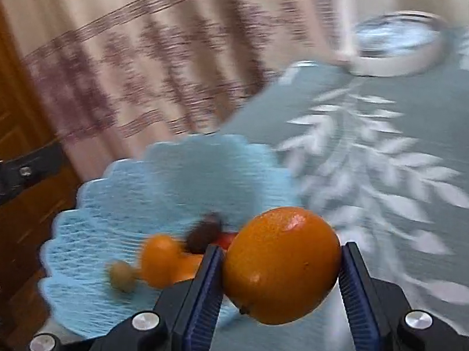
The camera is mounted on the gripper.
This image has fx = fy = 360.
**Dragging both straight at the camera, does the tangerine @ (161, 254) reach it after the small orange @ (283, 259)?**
yes

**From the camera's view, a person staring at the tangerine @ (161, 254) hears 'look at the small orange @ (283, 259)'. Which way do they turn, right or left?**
right

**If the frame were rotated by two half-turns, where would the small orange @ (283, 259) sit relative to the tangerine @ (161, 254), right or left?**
right

